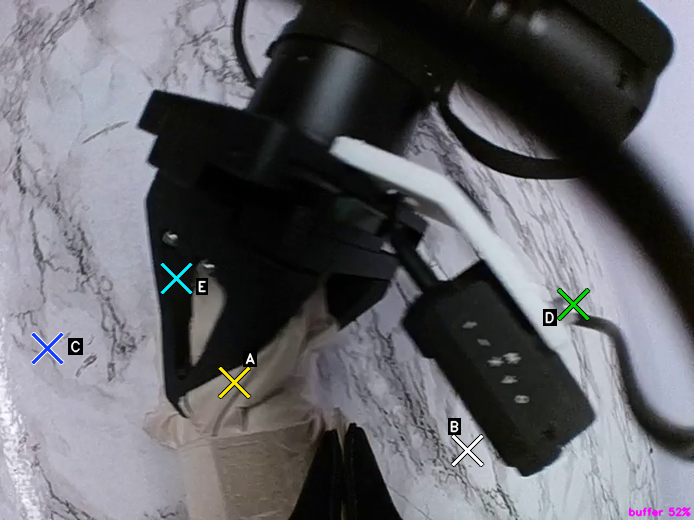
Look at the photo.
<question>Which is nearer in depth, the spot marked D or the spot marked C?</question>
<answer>the spot marked C</answer>
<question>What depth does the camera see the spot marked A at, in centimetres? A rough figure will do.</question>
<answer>10 cm</answer>
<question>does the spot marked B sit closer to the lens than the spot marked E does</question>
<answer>no</answer>
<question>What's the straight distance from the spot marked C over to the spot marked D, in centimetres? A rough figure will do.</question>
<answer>46 cm</answer>
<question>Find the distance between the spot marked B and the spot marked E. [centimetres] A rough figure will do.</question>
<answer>21 cm</answer>
